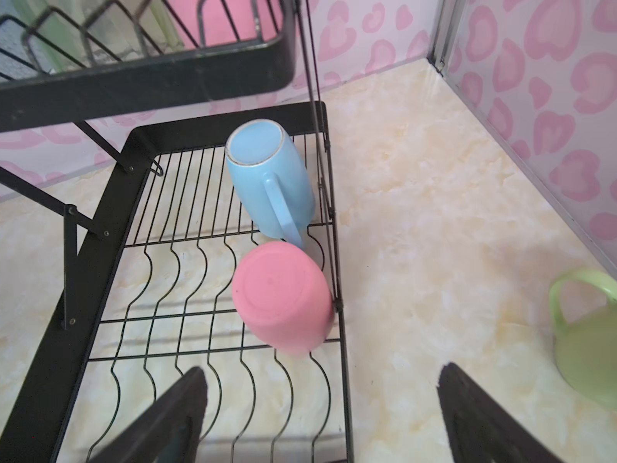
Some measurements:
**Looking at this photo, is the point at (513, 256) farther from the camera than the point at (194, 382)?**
yes

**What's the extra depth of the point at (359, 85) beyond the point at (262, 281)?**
roughly 273 mm

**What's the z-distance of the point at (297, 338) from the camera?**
roughly 197 mm

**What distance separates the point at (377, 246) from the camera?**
roughly 318 mm

